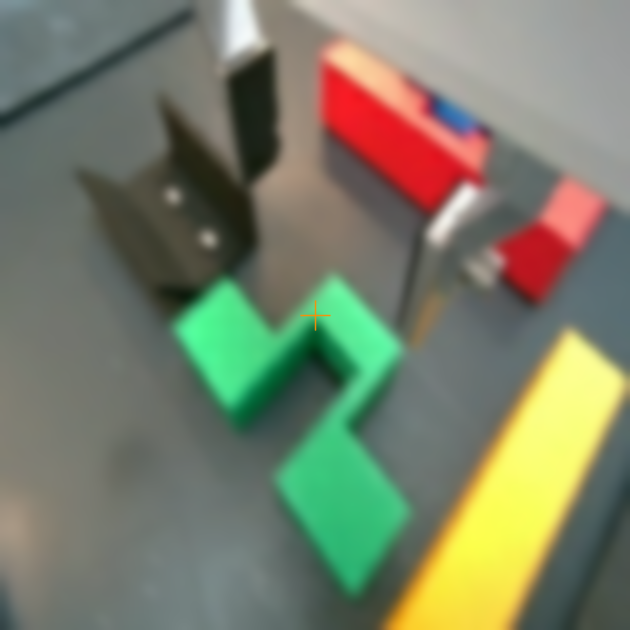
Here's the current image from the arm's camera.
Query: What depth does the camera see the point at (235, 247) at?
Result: 12.1 inches
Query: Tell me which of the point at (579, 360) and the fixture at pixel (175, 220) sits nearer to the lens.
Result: the point at (579, 360)
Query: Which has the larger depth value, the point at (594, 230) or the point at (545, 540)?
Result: the point at (594, 230)
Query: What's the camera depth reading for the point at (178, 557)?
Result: 8.7 inches
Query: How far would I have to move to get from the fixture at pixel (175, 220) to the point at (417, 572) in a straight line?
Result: 10.3 inches
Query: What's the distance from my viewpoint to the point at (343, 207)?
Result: 13.1 inches
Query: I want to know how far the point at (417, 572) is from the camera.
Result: 8.4 inches
